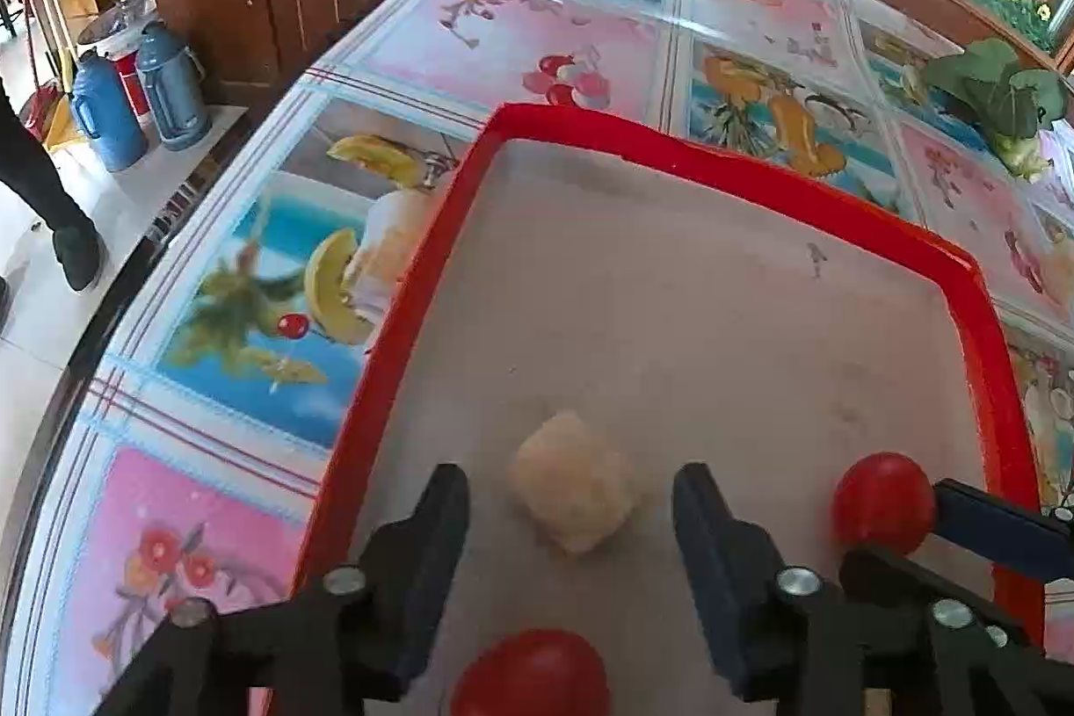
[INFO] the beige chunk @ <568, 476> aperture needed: 0.030 metres.
